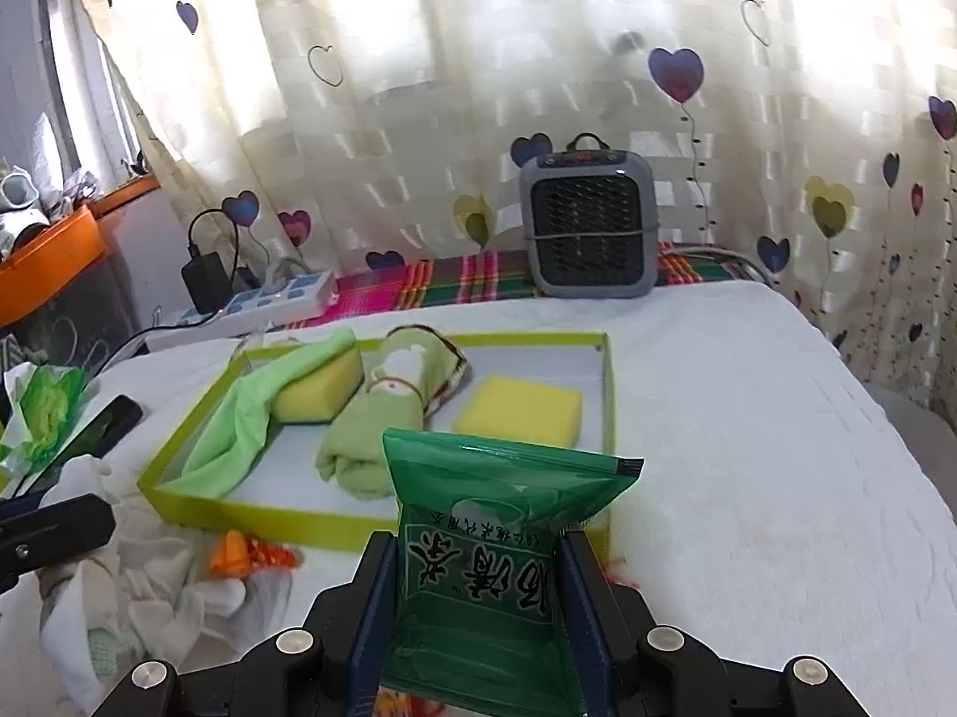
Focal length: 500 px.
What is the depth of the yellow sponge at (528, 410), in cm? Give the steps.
Real size ≈ 5.9 cm
Endpoints: (469, 403), (581, 418)
Size in pixels = √((581 − 469)² + (418 − 403)²) = 113 px
Distance from the camera = focal length × real size / size in pixels = 500 × 5.9 / 113 = 26.1 cm
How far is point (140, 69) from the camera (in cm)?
36.3
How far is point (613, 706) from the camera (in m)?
0.067
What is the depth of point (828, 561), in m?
0.186
